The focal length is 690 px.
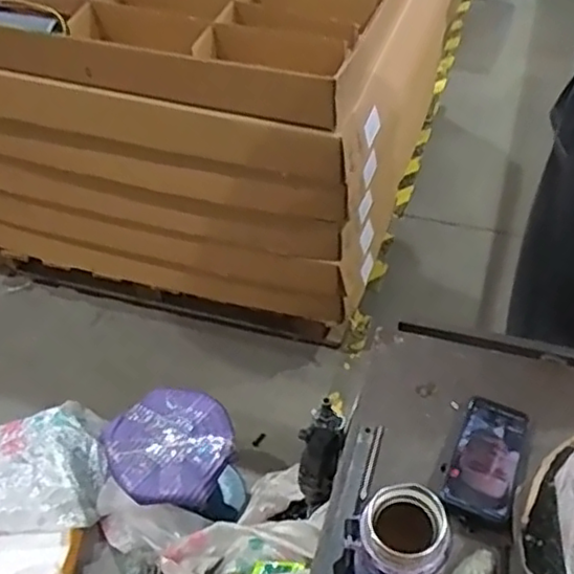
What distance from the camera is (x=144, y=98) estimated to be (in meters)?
1.412

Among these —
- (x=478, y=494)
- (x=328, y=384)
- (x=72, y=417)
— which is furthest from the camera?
(x=328, y=384)

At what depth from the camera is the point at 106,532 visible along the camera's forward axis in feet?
4.461

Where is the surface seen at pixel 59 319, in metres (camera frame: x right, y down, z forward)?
(-0.586, 0.088, 1.823)

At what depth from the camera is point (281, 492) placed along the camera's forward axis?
1.244 metres

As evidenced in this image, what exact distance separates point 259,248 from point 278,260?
0.049 metres

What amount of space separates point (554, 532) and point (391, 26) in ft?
3.606

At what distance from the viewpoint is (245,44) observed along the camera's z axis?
1279 millimetres

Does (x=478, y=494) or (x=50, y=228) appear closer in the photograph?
(x=478, y=494)

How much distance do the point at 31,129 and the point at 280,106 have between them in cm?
63.8

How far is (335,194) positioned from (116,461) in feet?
2.109

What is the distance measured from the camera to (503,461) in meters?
0.782

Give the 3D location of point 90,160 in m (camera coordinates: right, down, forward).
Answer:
(-0.435, -0.280, 1.583)

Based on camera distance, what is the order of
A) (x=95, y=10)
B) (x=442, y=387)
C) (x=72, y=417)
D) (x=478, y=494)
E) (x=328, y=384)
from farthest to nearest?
(x=328, y=384)
(x=72, y=417)
(x=95, y=10)
(x=442, y=387)
(x=478, y=494)

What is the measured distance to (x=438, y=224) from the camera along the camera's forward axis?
210.1 centimetres

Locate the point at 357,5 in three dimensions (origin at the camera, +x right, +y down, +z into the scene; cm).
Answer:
(14.2, -55.2, 136.8)

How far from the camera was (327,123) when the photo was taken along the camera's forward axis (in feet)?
4.015

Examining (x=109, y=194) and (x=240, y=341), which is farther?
(x=240, y=341)

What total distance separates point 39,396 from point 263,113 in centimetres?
99.2

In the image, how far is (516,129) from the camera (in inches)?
94.06

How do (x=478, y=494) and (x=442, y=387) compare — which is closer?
(x=478, y=494)

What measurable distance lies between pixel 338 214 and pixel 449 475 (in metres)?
0.720

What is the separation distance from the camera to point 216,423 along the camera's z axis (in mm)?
1293
